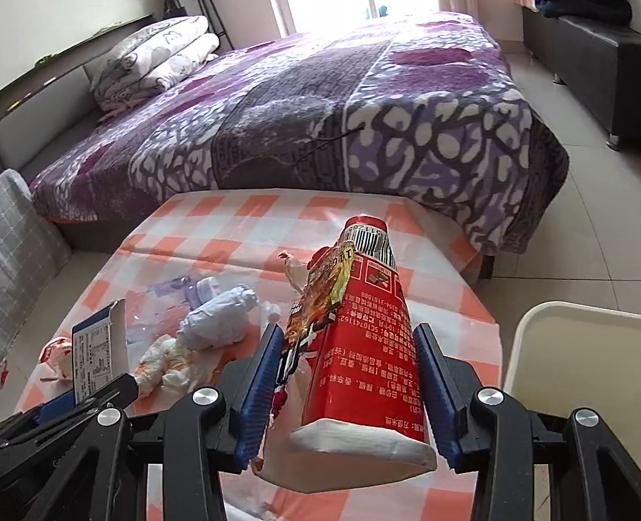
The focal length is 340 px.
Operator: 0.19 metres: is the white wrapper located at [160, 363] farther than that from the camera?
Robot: Yes
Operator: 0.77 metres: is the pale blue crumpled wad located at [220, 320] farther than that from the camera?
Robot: No
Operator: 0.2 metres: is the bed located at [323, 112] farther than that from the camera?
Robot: Yes
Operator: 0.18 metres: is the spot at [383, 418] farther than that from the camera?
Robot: No
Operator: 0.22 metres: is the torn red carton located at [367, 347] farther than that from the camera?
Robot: No
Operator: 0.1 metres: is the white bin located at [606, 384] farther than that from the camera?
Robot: Yes
